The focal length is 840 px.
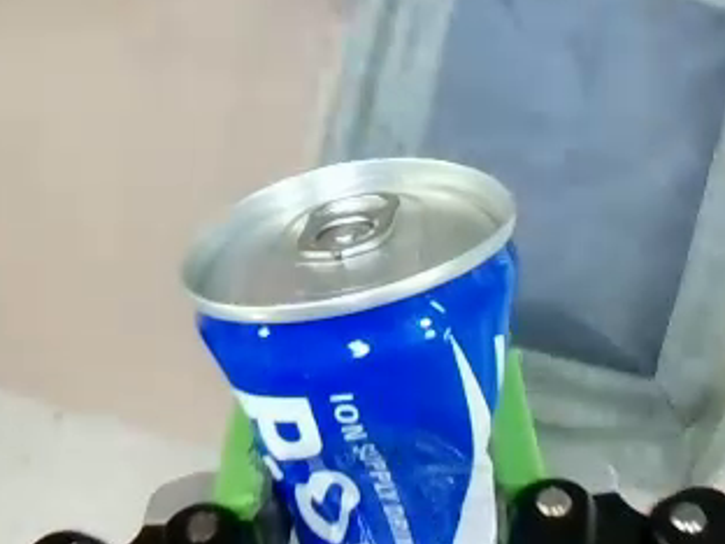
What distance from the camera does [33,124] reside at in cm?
46.9

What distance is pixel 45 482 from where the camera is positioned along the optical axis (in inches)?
58.62

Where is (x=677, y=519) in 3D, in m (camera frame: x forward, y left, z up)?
(0.102, -0.041, -0.033)

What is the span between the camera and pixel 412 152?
442mm

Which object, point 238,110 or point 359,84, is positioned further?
point 238,110

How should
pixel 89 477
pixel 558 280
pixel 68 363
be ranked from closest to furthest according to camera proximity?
pixel 558 280
pixel 68 363
pixel 89 477

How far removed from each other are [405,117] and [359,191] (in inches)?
11.60

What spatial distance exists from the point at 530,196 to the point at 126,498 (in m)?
1.25

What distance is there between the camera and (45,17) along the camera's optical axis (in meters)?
0.45

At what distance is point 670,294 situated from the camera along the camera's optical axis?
43.5cm

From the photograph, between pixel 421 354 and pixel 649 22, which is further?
pixel 649 22

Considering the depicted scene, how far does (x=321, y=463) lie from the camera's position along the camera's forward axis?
0.12m

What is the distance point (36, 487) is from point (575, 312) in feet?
4.39

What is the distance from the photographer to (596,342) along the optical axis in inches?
17.60

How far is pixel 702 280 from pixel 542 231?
0.09 m

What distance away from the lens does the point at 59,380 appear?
1.667ft

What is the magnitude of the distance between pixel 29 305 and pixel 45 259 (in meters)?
0.03

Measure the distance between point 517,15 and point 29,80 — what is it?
0.28 meters

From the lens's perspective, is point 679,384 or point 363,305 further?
point 679,384

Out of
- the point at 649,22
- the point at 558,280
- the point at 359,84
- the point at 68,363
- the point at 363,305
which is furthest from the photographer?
the point at 68,363

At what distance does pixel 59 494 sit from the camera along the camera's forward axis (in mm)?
1491

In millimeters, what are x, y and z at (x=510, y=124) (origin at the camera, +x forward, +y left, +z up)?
(425, -76, 75)

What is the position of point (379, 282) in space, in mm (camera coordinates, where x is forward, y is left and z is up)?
(120, -2, -2)
